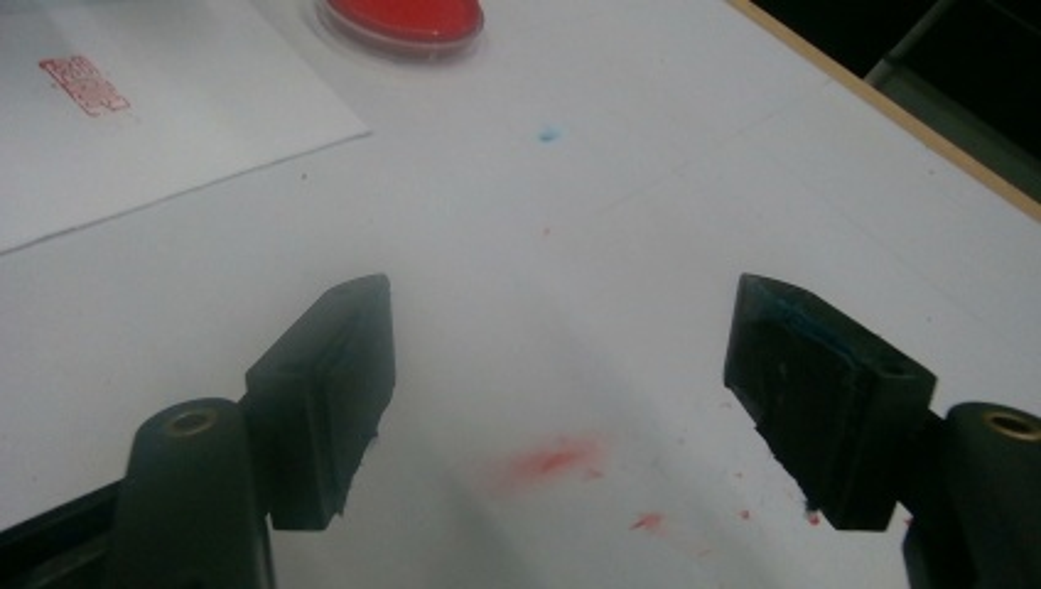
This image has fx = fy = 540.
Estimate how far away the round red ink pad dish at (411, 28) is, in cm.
24.8
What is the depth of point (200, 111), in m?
0.191
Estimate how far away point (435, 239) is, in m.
0.189
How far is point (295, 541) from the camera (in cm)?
12.3
